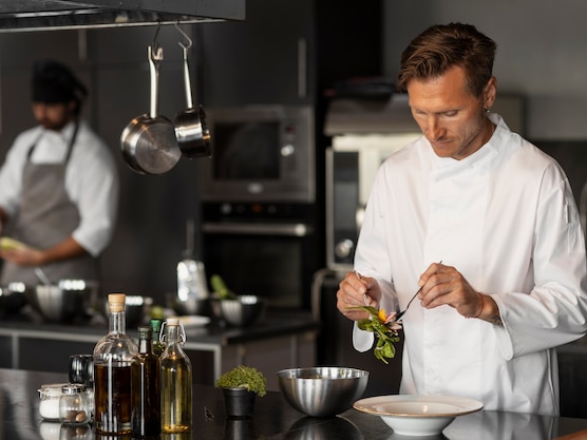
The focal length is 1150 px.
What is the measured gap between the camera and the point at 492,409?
2.85 m

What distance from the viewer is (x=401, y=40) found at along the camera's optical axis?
20.5 feet

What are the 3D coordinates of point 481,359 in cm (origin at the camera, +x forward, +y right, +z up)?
(288, 47, -35)

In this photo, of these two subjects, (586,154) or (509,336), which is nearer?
(509,336)

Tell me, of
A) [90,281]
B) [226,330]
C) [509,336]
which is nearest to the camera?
[509,336]

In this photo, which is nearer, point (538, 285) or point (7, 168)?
point (538, 285)

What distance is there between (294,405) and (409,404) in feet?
0.85

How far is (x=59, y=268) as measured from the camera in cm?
559

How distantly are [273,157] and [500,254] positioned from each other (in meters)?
3.12

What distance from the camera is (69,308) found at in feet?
15.7

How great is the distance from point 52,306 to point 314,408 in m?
2.46

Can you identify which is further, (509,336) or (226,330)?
(226,330)

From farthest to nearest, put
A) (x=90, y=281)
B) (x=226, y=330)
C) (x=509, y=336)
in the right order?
(x=90, y=281) > (x=226, y=330) > (x=509, y=336)

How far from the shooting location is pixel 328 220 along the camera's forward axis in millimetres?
5840

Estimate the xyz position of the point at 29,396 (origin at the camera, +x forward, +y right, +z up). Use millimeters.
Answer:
(2983, -685, -457)

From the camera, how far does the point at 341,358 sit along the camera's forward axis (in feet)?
18.1

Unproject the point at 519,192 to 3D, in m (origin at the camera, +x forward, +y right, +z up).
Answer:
(2.88, 0.57, 0.07)

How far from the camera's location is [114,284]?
6368 millimetres

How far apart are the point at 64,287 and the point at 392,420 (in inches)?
115

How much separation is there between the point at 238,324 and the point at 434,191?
71.9 inches

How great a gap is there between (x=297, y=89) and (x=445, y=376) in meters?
3.11

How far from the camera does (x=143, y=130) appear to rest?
329 cm

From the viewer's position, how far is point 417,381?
3.02 m
